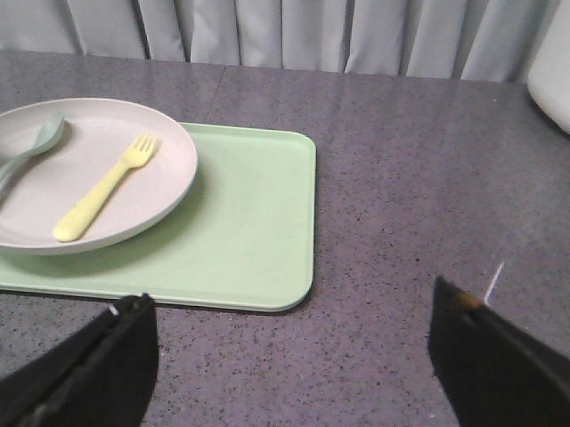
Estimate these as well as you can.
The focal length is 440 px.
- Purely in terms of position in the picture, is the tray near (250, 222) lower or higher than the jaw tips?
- higher
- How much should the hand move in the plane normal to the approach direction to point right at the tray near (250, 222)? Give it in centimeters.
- 3.5 cm left / 9.5 cm down
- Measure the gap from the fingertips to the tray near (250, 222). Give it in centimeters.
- 30.7 cm
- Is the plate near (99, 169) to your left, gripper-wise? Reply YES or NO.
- YES
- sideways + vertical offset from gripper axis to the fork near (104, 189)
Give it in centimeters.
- 18.5 cm left / 7.3 cm down
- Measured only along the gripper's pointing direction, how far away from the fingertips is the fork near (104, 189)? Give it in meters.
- 0.323 m
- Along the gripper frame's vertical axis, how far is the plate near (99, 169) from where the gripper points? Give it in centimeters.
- 6.2 cm down
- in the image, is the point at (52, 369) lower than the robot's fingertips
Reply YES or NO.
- YES
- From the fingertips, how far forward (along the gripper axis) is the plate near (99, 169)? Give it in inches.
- 14.1 in
